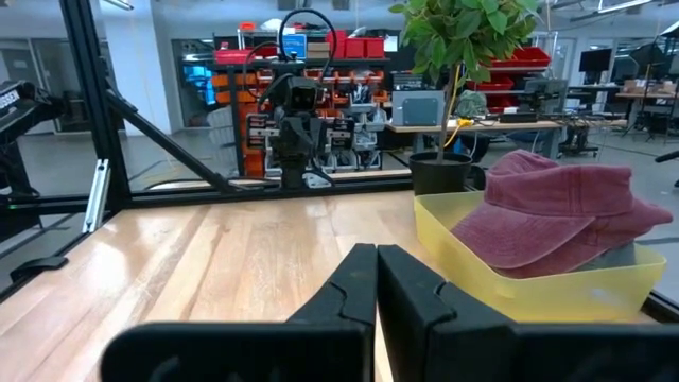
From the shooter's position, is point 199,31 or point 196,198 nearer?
point 196,198

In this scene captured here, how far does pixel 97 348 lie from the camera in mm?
337

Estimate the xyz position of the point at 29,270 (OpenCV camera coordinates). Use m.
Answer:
(-0.439, 0.107, 0.478)

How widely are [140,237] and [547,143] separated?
322.3cm

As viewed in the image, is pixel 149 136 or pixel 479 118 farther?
pixel 479 118

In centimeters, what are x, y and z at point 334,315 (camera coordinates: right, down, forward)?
(-0.1, 2.1, 6.1)

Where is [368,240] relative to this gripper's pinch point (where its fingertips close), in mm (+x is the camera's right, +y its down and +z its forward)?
(33, 56, 445)

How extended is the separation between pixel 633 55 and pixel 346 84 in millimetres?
4359

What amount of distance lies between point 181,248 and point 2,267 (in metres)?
0.283

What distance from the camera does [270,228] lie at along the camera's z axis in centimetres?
60.5

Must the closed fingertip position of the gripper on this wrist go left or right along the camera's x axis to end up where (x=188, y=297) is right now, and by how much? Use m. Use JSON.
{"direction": "left", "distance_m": 0.196}

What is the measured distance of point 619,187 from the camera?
1.127 ft

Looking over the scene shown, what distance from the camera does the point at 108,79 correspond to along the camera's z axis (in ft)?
2.171

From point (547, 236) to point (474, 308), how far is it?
369 millimetres

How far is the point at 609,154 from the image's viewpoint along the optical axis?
13.306ft

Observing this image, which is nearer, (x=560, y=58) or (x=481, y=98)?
(x=481, y=98)

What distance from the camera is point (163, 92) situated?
196.78 inches

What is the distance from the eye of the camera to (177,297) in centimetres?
41.5

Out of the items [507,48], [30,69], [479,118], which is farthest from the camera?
[30,69]

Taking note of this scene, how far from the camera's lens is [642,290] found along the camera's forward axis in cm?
34.7

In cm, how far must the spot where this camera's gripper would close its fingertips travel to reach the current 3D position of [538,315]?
31.2

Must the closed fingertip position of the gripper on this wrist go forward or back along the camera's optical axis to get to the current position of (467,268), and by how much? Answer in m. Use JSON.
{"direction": "forward", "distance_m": 0.274}

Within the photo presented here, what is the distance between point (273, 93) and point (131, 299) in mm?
388

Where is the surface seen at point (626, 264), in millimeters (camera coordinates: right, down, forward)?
(312, 78, 373)

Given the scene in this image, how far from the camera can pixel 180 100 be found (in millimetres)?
5026

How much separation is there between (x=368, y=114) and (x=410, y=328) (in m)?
2.403

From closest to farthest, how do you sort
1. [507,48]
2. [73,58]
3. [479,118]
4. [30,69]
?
1. [507,48]
2. [73,58]
3. [479,118]
4. [30,69]
